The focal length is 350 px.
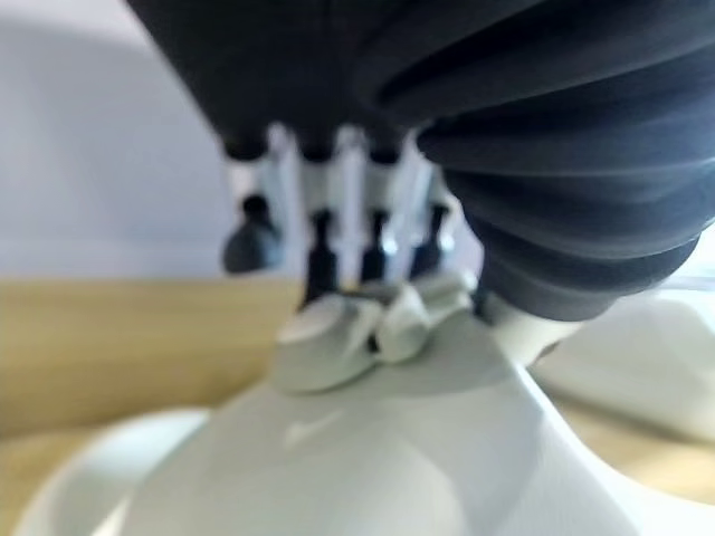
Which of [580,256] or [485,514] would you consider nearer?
[580,256]

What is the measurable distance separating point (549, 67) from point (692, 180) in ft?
0.127

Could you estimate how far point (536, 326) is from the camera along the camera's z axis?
0.444ft

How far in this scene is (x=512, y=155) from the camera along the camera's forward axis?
67mm

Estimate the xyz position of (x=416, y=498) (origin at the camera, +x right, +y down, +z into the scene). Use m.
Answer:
(0.015, 0.064, 0.107)

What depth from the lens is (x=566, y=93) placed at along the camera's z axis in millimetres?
60

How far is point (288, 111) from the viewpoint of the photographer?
93 millimetres

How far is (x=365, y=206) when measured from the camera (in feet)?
0.491

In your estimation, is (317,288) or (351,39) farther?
(317,288)

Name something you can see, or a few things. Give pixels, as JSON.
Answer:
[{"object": "slipper", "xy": [369, 448]}]

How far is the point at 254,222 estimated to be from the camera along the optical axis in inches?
6.30

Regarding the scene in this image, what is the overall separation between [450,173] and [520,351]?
3.68 inches

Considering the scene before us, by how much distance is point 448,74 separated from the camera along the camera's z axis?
63 millimetres

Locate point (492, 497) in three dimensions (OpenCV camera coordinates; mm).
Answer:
(38, 63, 105)

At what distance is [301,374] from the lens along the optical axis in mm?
134

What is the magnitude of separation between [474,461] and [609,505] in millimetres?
36

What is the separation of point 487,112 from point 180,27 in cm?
6.5

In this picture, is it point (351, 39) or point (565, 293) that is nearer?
point (351, 39)
